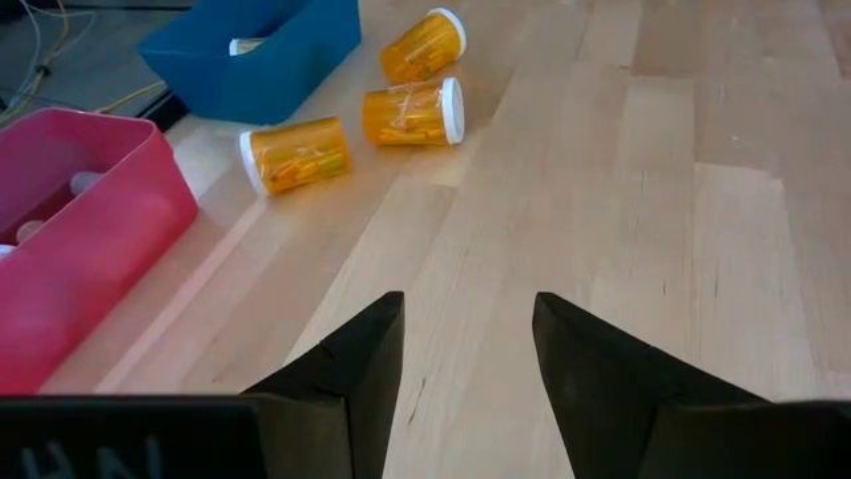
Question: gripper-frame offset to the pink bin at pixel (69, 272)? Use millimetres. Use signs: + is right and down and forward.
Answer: [-209, 38, 118]

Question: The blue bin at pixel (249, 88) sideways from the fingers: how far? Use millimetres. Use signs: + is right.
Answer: -158

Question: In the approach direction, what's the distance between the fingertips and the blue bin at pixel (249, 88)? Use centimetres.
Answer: 27.6

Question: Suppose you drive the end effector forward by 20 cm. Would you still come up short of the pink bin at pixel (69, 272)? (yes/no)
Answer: No.

